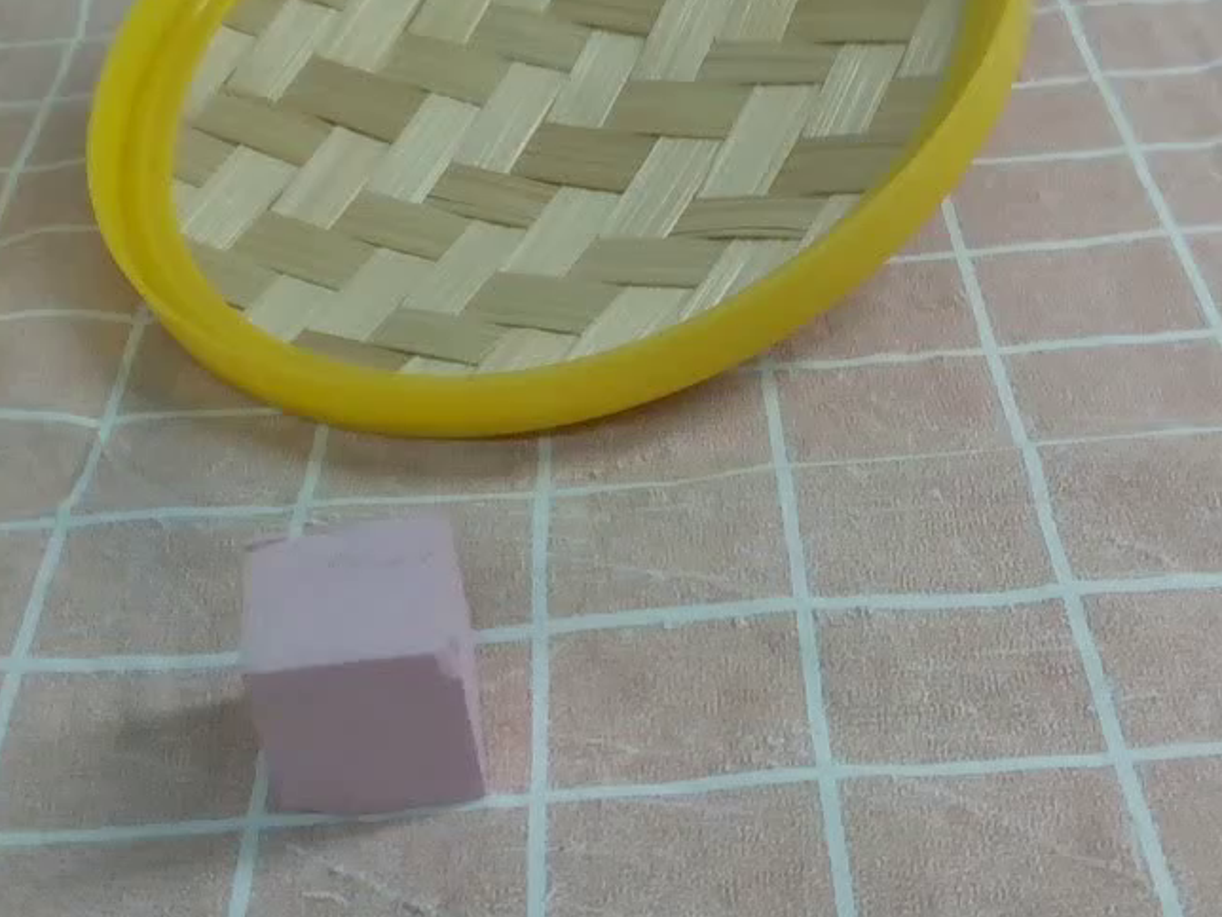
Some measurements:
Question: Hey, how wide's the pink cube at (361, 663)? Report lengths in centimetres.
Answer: 3.6 cm

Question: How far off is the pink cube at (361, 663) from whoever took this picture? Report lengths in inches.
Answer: 10.4 in

